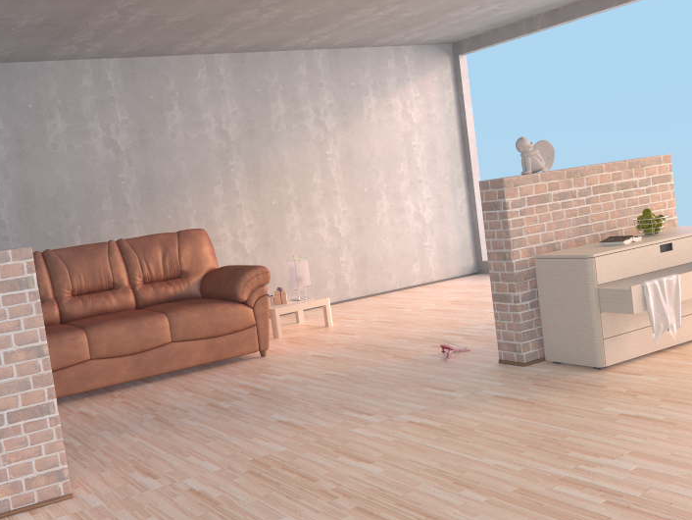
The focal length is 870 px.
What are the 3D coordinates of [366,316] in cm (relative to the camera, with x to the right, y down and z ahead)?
(17, 49, 750)

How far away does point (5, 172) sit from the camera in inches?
271

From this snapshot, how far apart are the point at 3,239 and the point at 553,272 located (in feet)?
14.5

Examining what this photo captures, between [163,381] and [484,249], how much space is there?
4669 mm

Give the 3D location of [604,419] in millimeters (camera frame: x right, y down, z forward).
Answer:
(1101, 681, 3764)

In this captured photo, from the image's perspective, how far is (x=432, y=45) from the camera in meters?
9.19

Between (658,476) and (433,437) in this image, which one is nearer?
(658,476)

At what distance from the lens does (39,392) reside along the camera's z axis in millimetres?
3487

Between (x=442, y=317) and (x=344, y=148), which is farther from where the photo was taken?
(x=344, y=148)

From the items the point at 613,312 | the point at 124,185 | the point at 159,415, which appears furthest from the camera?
the point at 124,185

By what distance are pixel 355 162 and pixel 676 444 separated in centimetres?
571

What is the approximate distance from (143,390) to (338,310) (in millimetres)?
2821

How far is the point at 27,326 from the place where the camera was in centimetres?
346

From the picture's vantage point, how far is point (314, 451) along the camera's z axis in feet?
12.4

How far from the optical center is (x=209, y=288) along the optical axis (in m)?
6.46

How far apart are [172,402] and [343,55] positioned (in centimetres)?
463

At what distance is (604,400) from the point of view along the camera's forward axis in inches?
159

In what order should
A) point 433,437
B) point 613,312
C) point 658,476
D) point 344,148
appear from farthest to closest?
1. point 344,148
2. point 613,312
3. point 433,437
4. point 658,476

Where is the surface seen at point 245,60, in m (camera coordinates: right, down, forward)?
(-0.93, -1.84, 8.02)

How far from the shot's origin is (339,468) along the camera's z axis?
11.6 ft

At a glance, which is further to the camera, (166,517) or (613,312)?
(613,312)

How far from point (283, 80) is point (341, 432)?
4.91 meters

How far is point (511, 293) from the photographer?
492 cm
